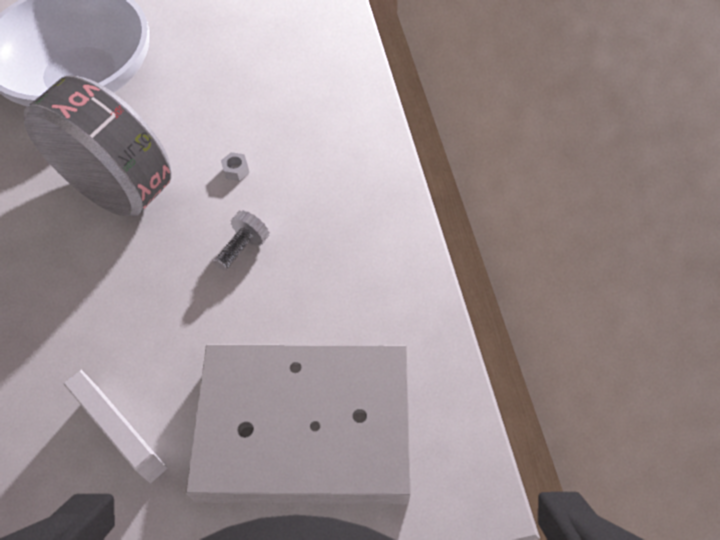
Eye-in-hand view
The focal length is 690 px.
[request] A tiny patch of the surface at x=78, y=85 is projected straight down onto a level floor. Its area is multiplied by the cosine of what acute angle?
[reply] 6°
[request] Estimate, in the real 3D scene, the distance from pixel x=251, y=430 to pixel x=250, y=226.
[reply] 121 millimetres
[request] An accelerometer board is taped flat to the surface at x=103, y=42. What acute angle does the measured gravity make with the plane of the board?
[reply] 63°
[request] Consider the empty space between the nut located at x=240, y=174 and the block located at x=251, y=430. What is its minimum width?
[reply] 126 millimetres
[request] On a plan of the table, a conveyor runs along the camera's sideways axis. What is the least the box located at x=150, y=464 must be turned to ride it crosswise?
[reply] 44°
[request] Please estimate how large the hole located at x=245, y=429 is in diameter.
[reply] 8 millimetres
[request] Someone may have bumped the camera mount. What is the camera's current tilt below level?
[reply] 60°
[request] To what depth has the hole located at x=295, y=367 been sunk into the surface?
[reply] 3 millimetres
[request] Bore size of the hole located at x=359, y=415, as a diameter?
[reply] 8 millimetres
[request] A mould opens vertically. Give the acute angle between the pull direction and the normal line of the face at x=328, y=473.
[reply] 0°
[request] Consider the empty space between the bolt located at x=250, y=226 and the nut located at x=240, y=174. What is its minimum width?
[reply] 36 millimetres
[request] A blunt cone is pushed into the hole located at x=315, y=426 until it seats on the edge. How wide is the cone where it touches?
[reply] 5 millimetres
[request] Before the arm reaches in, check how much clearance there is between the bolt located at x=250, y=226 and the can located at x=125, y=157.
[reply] 45 millimetres
